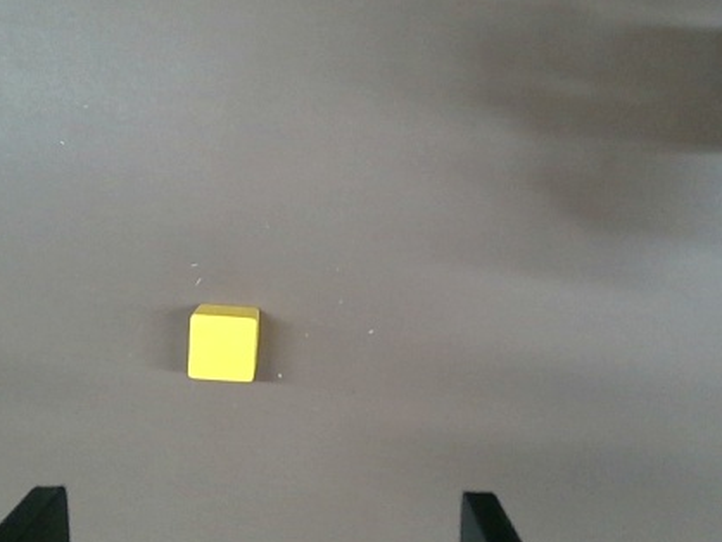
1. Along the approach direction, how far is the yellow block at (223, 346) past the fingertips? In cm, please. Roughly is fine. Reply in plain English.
About 32 cm along the axis.
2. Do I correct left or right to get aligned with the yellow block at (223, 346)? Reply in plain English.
Left.
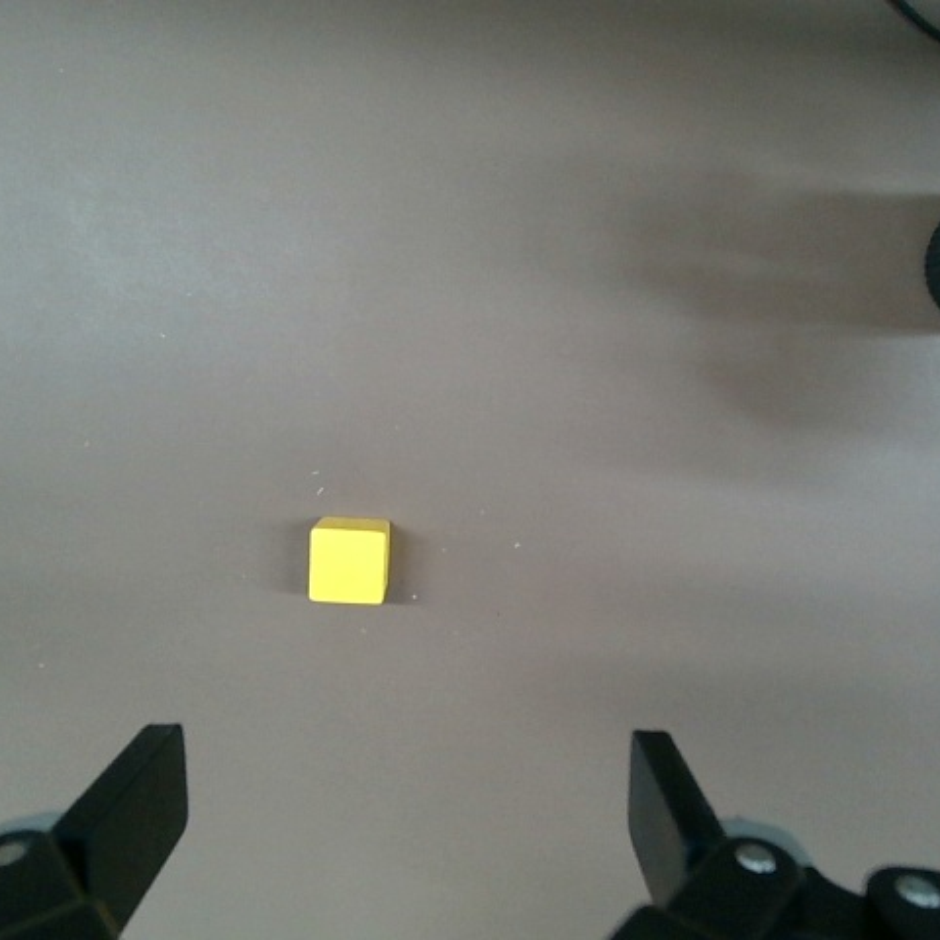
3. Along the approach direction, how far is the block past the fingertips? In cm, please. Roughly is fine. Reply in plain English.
About 32 cm along the axis.
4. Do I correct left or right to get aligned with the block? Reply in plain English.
Left.
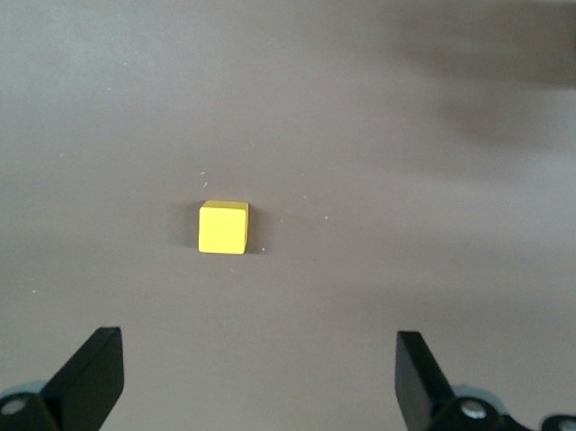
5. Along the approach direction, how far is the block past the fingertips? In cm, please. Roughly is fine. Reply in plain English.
About 32 cm along the axis.
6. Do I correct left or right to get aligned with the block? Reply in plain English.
Left.
